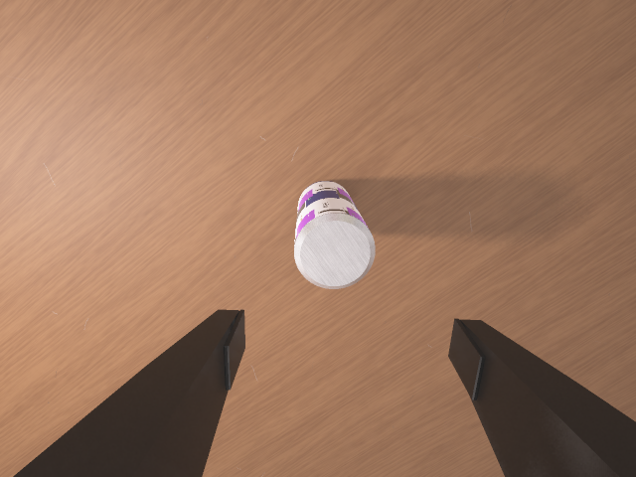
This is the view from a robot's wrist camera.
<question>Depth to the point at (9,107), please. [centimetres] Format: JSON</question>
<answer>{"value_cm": 31.9}</answer>
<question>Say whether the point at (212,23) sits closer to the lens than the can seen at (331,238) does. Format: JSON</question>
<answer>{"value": false}</answer>
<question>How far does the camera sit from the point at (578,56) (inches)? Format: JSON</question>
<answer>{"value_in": 12.7}</answer>
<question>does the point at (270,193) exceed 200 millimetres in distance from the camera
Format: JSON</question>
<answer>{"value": true}</answer>
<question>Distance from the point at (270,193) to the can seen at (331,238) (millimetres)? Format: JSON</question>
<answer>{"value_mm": 143}</answer>
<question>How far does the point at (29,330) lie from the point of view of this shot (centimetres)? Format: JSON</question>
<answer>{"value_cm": 38.9}</answer>
